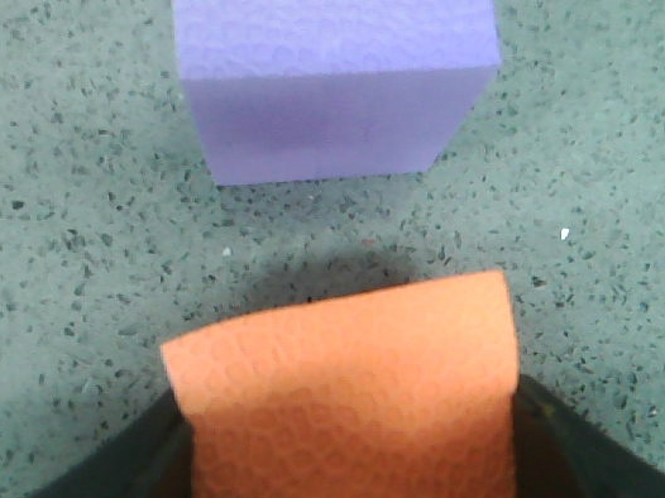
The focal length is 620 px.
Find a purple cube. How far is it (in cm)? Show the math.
Position in the image: (306, 89)
Edges: (186, 92), (481, 92)
Size in the image = 481 - 186 = 295 px
Actual size ≈ 5.9 cm
Distance from the camera = focal length × actual size / size in the image = 620 × 5.9 / 295 = 12.4 cm
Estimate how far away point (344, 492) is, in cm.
9.8
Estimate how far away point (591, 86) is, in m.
0.187
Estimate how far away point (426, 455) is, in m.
0.100
